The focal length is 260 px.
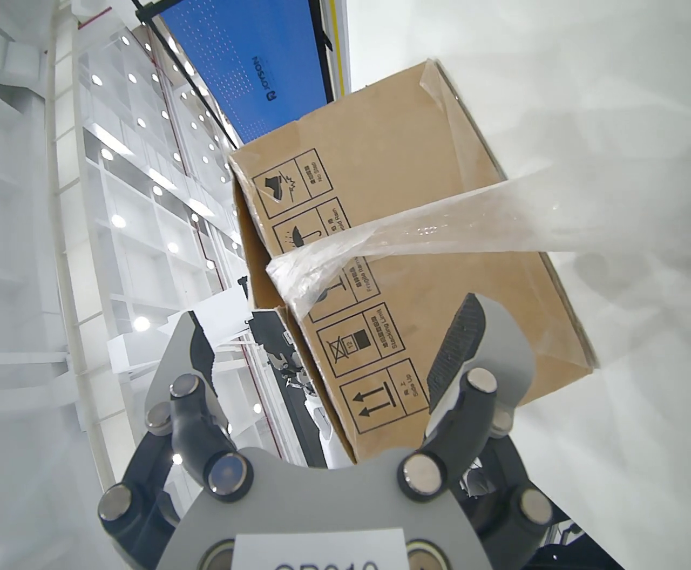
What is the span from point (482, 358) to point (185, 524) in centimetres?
8.1

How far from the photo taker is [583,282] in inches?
5.24

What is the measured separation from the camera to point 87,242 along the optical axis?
129.90 inches

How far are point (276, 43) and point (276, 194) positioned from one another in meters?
2.24

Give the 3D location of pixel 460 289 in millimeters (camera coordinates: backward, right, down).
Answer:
(-164, 78, 3)

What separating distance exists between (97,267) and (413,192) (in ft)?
14.71

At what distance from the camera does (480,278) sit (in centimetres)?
16.3

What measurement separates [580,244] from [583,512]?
10.80 inches

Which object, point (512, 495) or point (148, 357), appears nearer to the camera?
point (512, 495)

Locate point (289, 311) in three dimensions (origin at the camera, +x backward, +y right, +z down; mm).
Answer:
(-179, -33, 19)

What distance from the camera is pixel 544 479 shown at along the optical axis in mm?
282

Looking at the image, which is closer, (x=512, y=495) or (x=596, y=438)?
(x=512, y=495)

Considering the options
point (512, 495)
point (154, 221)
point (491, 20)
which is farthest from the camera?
point (154, 221)

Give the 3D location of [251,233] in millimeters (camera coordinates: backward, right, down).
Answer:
(-186, -63, -36)

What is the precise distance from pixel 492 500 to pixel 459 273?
12.2 cm

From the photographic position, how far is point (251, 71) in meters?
1.81

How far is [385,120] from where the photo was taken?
174 millimetres

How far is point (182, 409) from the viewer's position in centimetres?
7.4

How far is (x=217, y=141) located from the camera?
585.6cm

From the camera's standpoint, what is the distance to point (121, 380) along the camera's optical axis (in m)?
3.10

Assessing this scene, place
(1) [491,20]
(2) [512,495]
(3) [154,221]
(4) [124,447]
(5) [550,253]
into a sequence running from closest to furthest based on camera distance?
(2) [512,495]
(1) [491,20]
(5) [550,253]
(4) [124,447]
(3) [154,221]

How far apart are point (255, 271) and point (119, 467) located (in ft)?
13.47

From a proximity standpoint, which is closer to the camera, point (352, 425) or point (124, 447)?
point (352, 425)
